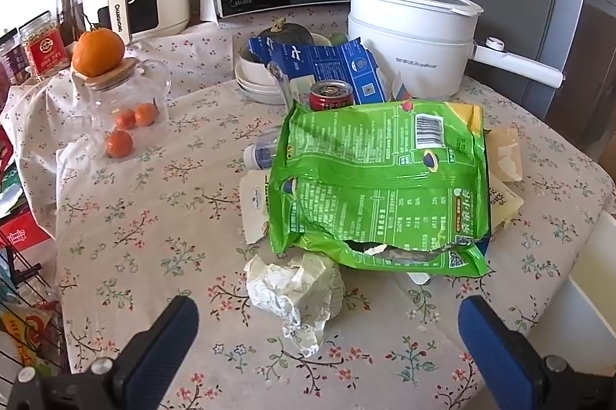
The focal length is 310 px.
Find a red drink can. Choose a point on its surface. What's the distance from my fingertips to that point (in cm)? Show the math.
Where the fingertips would meet: pixel (326, 293), depth ≈ 13.1 cm
Red drink can: pixel (332, 94), depth ≈ 32.7 cm
Forward = object depth - fingertip depth = 32.7 - 13.1 = 19.6 cm
Right of the fingertips ≈ 0.6 cm
Down from the fingertips ≈ -16.5 cm
Total distance = √(forward² + right² + down²) = √(19.6² + 0.6² + (-16.5)²) = 25.6 cm
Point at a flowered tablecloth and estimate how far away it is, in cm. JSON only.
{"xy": [250, 404], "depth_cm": 19.2}
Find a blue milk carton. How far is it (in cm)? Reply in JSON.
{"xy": [311, 64], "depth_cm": 40.2}
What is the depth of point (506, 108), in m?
0.50
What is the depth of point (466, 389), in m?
0.20
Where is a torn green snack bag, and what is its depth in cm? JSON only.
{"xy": [376, 182], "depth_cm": 24.1}
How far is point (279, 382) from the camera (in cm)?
20.5
